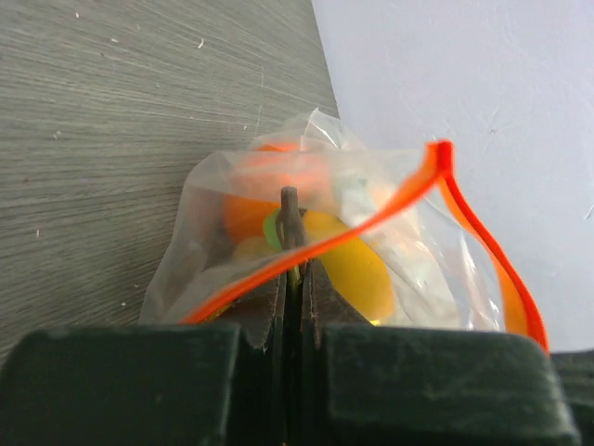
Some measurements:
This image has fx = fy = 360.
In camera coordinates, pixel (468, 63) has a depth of 54.4cm.
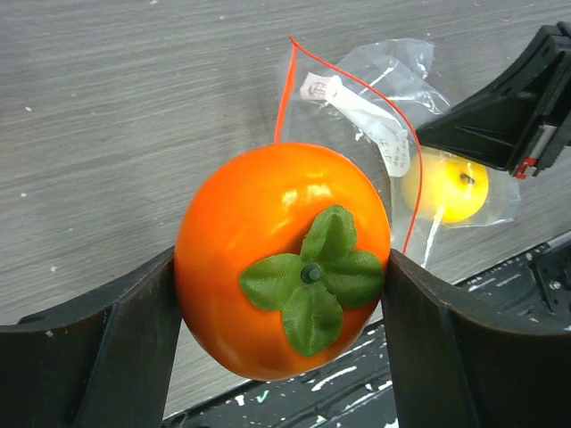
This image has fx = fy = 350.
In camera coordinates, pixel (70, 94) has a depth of 30.1cm.
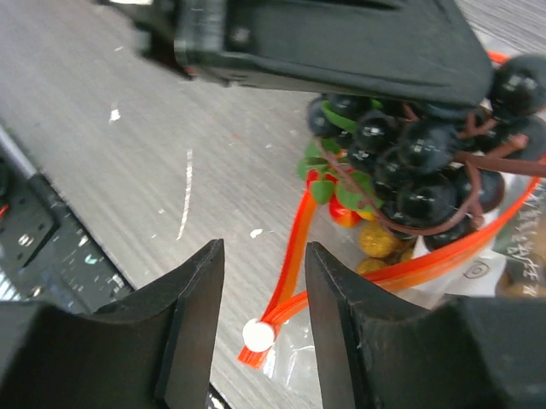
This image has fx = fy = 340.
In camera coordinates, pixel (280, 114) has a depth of 27.3cm.
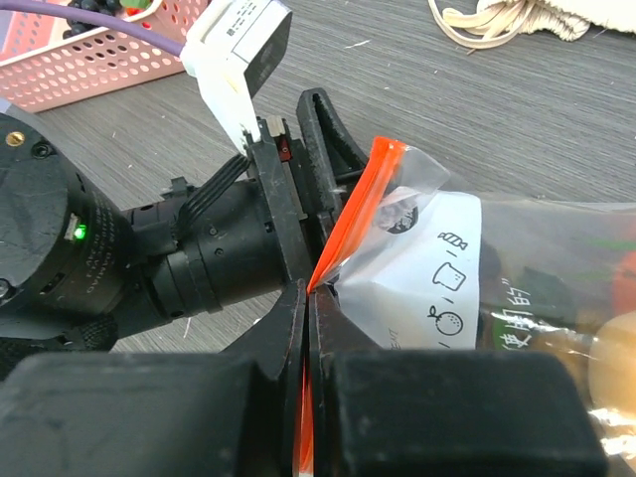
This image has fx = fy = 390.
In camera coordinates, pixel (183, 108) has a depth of 42.1cm.
